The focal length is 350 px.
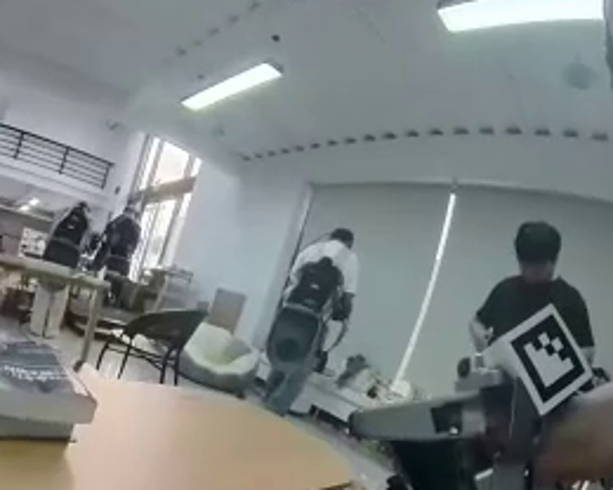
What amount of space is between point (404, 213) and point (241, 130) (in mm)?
2113

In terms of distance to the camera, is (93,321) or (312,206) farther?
(312,206)

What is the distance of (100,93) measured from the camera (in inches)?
150.42

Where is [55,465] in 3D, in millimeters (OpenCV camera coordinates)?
(-272, 243, 280)

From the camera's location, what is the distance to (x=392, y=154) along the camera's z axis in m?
4.174

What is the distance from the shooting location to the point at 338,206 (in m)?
4.530

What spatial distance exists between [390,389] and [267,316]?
1.710 meters

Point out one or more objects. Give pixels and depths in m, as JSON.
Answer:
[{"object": "table", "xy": [116, 462], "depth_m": 0.353}]

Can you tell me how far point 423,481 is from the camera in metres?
0.287

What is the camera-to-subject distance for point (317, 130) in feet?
14.312

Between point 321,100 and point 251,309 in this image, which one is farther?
point 251,309

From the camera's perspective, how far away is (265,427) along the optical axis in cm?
82.5

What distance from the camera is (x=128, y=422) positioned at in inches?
19.77

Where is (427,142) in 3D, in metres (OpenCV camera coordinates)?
(1.214, -1.025, 3.957)

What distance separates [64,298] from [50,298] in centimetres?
14.2

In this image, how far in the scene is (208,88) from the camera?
3205 mm

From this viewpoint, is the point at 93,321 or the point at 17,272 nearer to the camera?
the point at 17,272

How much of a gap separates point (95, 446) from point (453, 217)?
3.829 m
